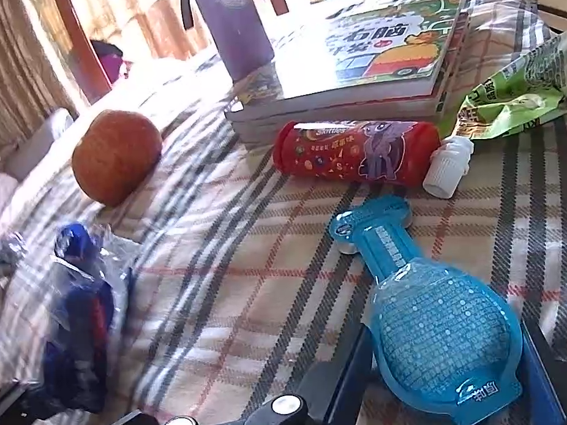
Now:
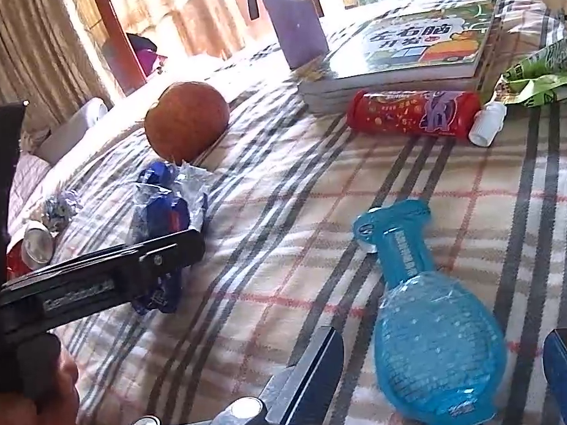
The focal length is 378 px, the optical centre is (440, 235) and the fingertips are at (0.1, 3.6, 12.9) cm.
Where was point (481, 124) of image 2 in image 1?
[439, 168]
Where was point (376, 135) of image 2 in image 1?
[309, 179]
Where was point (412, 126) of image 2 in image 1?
[349, 172]
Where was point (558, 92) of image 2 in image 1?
[541, 117]
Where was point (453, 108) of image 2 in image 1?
[400, 148]
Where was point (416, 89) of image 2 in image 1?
[355, 119]
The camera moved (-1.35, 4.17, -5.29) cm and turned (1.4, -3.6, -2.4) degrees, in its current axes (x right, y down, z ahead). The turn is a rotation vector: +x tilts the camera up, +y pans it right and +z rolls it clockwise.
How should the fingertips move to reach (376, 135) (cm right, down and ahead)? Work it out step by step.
In image 1: (309, 179)
Lens distortion: small
With the camera's turn undone = (309, 179) rotated by (-1.4, 3.6, 2.4) degrees = (338, 185)
Shift in y = 185 - 135 = 50 px
Pixels from centre = 185 - 235 = -50 px
Depth = (focal length × move down - pixels from centre × move ahead) / shift = (378 × 4.17 - (-50) × (-5.29)) / 50 = (1576.26 - 264.5) / 50 = 1311.76 / 50 = 26.2 cm
Right of the camera ≈ -4.6 cm
Down from the camera ≈ -7.1 cm
Offset = (right, down, depth) - fingertips = (-4.6, -7.1, 26.2) - (0.1, 3.6, 12.9) = (-4.7, -10.7, 13.3) cm
Would the fingertips close on that exact spot? no
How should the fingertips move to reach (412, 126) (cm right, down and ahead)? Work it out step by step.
In image 1: (349, 172)
Lens distortion: small
With the camera's turn undone = (349, 172) rotated by (-1.4, 3.6, 2.4) degrees = (377, 179)
Shift in y = 179 - 126 = 53 px
Pixels from centre = 179 - 235 = -56 px
Depth = (focal length × move down - pixels from centre × move ahead) / shift = (378 × 4.17 - (-56) × (-5.29)) / 53 = (1576.26 - 296.24) / 53 = 1280.02 / 53 = 24.2 cm
Right of the camera ≈ -1.9 cm
Down from the camera ≈ -7.2 cm
Offset = (right, down, depth) - fingertips = (-1.9, -7.2, 24.2) - (0.1, 3.6, 12.9) = (-2.0, -10.8, 11.3) cm
Would the fingertips close on that exact spot? no
